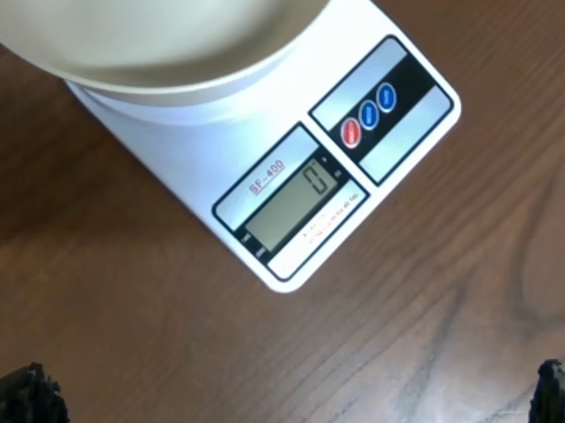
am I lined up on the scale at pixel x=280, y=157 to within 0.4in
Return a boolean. false
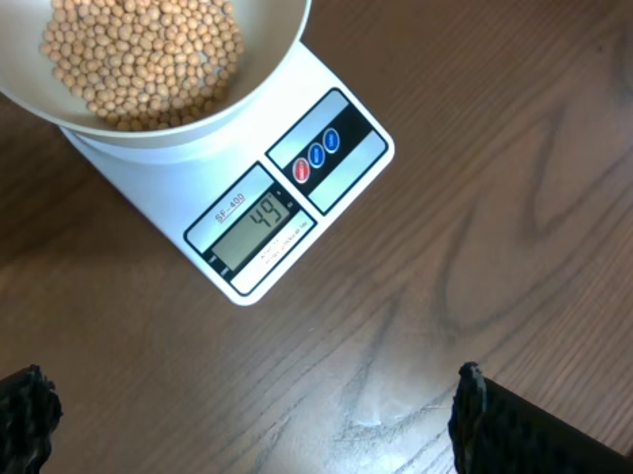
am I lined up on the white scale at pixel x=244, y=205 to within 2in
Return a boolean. true
